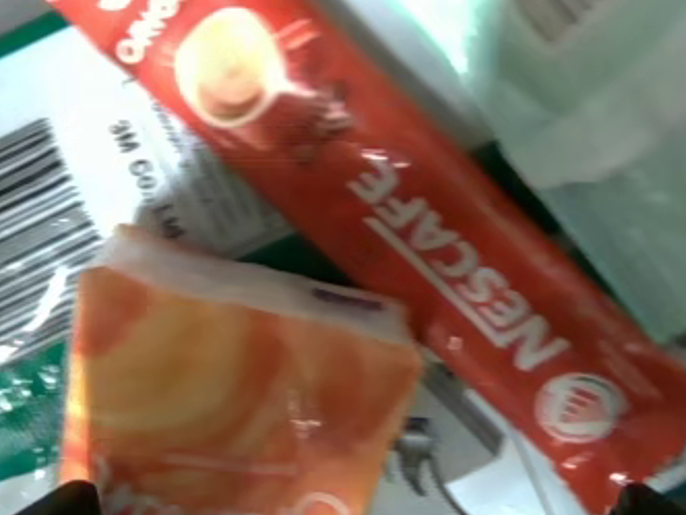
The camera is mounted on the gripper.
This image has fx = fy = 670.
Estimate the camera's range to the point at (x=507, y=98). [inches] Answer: Somewhere near 4.5in.
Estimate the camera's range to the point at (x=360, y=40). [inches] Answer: Somewhere near 4.6in.
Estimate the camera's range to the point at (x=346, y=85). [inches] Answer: Somewhere near 4.2in.
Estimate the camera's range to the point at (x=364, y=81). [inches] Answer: Somewhere near 4.3in.
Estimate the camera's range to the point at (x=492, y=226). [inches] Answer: Somewhere near 4.5in.
